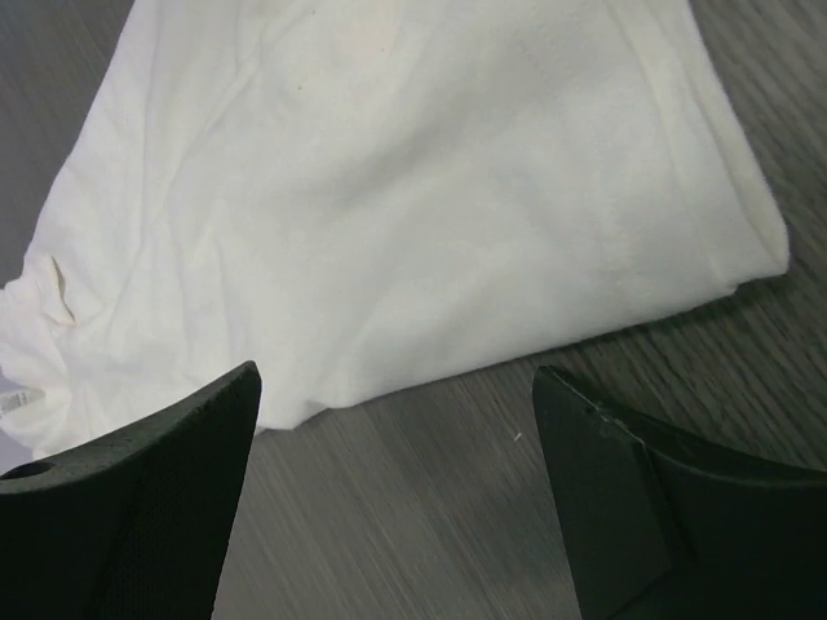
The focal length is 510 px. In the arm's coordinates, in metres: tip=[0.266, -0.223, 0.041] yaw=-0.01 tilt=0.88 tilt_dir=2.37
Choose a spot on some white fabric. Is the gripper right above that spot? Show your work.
White fabric: pixel (368, 199)
Spot straight below the gripper: (449, 352)
Error right in the picture ≈ -0.033 m
Error up in the picture ≈ 0.047 m
Picture right, in the arm's axes = (cos(yaw), sin(yaw)) = (cos(-0.01), sin(-0.01)) = (1.000, -0.010)
Picture up, in the arm's axes = (-sin(yaw), cos(yaw)) = (0.010, 1.000)
Move = error right · picture right + error up · picture up = -0.033 · (1.000, -0.010) + 0.047 · (0.010, 1.000) = (-0.033, 0.047) m
Goal = tip + move = (0.266, -0.223) + (-0.033, 0.047) = (0.233, -0.176) m
Distance to move = √((-0.033)² + 0.047²) = 0.057 m
Lined up (within 0.02 m)? 0.057 ≥ 0.02, so no
